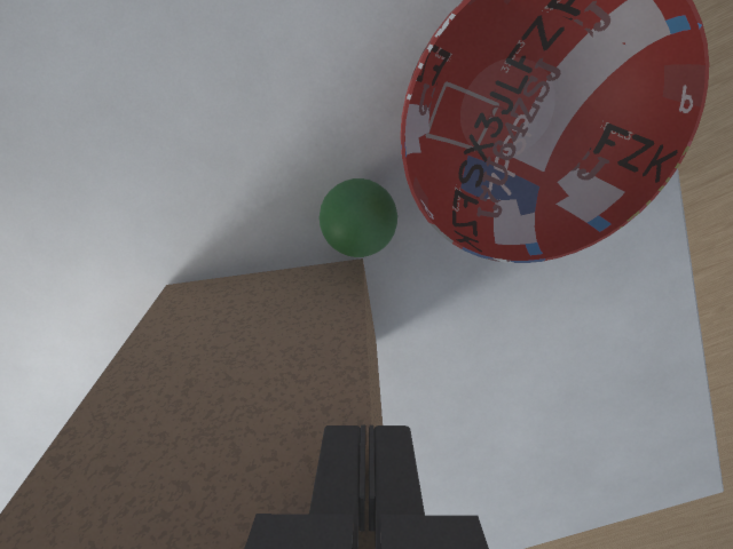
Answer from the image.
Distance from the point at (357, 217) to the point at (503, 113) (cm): 9.0 cm
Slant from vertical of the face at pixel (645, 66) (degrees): 31 degrees
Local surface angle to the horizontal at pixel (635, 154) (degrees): 67 degrees
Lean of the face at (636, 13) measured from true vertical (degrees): 24 degrees
